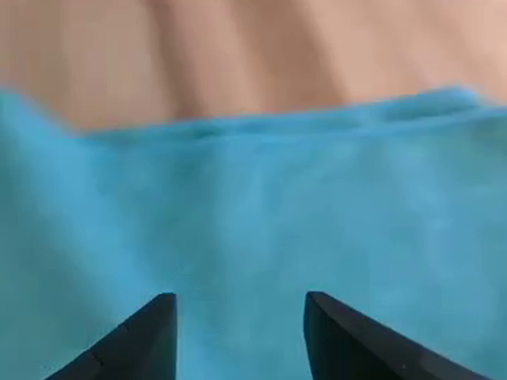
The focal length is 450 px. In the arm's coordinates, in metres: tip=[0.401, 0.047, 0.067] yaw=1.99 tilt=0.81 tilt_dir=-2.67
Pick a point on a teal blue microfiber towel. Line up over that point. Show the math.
Teal blue microfiber towel: at (387, 204)
Going straight down, the gripper lands at: (237, 365)
Error right in the image ≈ 0.069 m
Error up in the image ≈ 0.070 m
Image right, in the arm's axes = (cos(yaw), sin(yaw)) = (cos(1.99), sin(1.99)) = (-0.407, 0.913)
Image up, in the arm's axes = (-sin(yaw), cos(yaw)) = (-0.913, -0.407)
Move = error right · image right + error up · image up = 0.069 · (-0.407, 0.913) + 0.070 · (-0.913, -0.407) = (-0.092, 0.035) m
Target = tip + move = (0.401, 0.047) + (-0.092, 0.035) = (0.309, 0.082) m
Distance to move = √((-0.092)² + 0.035²) = 0.098 m
Lined up before moving (within 0.02 m)? 0.098 ≥ 0.02, so no
